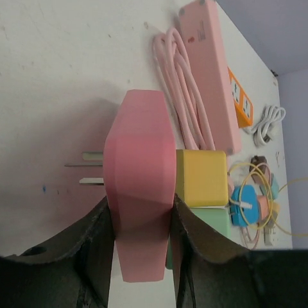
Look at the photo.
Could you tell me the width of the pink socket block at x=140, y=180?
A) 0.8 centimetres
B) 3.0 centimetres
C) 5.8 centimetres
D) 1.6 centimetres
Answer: B
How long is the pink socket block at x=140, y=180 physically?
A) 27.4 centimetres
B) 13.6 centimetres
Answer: B
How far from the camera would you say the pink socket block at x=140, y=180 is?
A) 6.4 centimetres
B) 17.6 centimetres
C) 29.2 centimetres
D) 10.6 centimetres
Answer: D
